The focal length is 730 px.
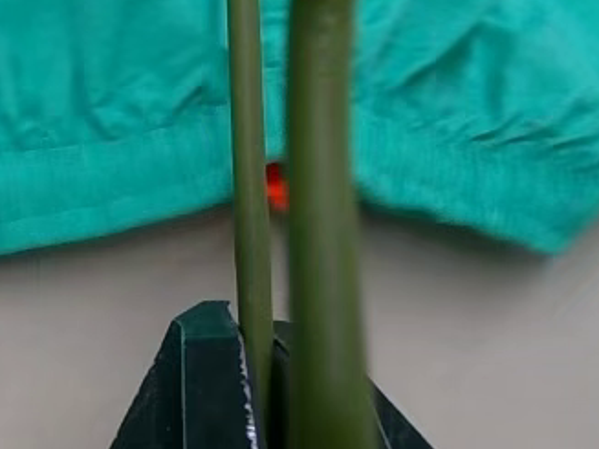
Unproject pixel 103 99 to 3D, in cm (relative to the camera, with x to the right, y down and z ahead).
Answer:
(-4.8, -3.1, 17.7)

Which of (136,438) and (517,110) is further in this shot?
(517,110)

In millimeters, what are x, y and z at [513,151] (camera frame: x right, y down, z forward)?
(57, -19, 208)

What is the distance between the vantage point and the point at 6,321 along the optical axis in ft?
0.562

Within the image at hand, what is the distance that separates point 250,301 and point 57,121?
4.47 inches

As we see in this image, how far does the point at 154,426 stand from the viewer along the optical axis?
6.7 cm

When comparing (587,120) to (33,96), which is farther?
(587,120)

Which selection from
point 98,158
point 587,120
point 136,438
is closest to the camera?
point 136,438

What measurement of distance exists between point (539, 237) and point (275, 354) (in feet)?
0.477

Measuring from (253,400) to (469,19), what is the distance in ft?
0.557

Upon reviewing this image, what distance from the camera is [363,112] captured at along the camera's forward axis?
7.63 inches

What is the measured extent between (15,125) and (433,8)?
0.117 meters

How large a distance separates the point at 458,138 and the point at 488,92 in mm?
19

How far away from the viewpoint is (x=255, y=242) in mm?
82

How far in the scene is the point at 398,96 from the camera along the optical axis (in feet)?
0.656

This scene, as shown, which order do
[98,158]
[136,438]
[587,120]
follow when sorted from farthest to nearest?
[587,120] → [98,158] → [136,438]

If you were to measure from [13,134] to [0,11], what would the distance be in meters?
0.035

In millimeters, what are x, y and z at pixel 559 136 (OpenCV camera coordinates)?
(71, -24, 214)

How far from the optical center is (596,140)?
0.215 m

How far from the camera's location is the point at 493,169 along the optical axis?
0.668 feet

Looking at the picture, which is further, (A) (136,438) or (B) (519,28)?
(B) (519,28)

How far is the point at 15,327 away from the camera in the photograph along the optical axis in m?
0.172

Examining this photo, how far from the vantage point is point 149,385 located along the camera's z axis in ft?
0.236
